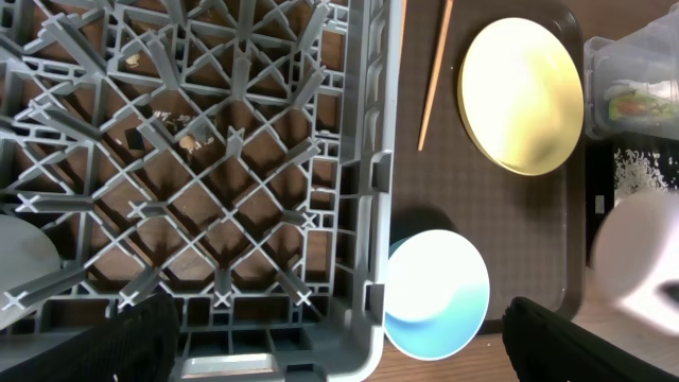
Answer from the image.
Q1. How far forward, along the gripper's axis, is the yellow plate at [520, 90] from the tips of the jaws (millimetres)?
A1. Close to 358 mm.

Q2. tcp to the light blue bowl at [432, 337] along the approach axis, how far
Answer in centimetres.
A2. 16.9 cm from the fingertips.

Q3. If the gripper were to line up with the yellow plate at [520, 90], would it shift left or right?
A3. The yellow plate at [520, 90]? right.

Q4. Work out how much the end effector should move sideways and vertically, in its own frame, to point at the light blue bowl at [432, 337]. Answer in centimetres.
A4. The gripper should go 8.9 cm right and 20.5 cm down.

